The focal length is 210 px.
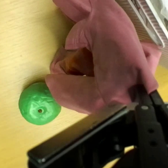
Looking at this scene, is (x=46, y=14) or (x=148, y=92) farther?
(x=46, y=14)

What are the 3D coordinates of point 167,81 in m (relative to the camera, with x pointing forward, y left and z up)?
(0.483, -0.201, 0.006)

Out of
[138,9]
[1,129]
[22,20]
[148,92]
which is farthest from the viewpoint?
[1,129]

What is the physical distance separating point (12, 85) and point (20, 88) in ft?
0.050

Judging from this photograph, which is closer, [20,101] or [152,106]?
[152,106]

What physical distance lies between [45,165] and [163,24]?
262 mm

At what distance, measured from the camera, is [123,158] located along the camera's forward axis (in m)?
0.089

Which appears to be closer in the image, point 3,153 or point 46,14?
point 46,14

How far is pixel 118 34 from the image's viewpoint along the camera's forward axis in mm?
170

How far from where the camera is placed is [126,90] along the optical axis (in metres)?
0.166

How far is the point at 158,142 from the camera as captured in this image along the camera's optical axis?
8.7 cm

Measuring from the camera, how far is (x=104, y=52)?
0.177 m

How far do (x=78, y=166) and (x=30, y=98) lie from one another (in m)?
0.305

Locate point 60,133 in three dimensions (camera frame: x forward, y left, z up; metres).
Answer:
(0.105, 0.011, -0.024)

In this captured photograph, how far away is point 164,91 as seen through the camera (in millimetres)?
490

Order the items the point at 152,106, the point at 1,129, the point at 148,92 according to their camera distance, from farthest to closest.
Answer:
the point at 1,129, the point at 148,92, the point at 152,106

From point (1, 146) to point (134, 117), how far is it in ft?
1.328

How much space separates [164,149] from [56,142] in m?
0.048

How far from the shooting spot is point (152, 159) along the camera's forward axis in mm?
75

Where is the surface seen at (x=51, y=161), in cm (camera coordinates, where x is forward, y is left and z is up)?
(8.7, 1.3, -3.1)

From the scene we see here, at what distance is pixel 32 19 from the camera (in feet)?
1.297

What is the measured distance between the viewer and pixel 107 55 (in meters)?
0.175

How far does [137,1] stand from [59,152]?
27.1 cm
